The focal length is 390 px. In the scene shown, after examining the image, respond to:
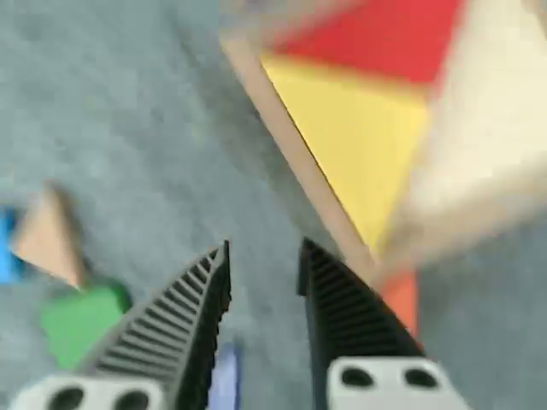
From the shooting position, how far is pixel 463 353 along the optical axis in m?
0.174

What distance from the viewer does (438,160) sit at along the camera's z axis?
0.525 feet

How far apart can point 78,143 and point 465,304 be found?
18.1 centimetres

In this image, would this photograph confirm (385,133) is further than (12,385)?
No

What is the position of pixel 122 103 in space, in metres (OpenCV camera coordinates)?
(-0.062, -0.043, 0.162)

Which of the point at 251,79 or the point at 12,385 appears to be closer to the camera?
the point at 251,79

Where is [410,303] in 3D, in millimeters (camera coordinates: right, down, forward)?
(58, 41, 162)

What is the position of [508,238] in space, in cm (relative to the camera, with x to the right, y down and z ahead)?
(10.0, 1.4, 16.5)

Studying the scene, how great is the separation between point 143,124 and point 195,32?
4.3 cm

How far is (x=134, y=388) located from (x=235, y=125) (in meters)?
0.113

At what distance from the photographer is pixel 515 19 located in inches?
5.97

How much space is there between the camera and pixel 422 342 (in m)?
0.173

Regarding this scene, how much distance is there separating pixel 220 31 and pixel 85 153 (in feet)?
0.251

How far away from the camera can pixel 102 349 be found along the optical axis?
0.082 m

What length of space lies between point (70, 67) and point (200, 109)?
57mm

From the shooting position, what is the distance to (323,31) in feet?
0.489

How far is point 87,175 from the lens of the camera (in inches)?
6.52

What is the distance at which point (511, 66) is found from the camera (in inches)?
6.06

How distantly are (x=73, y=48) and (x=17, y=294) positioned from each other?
11.1 centimetres

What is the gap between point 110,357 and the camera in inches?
3.16
